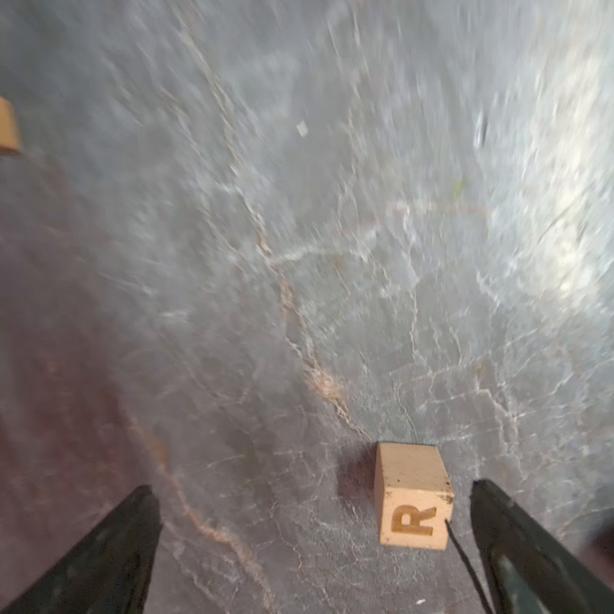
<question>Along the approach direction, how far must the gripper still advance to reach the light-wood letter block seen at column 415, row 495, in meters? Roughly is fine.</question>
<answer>0.03 m</answer>
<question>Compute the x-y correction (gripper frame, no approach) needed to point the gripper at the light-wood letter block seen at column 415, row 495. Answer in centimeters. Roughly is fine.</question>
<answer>4 cm to the right, then 5 cm down</answer>
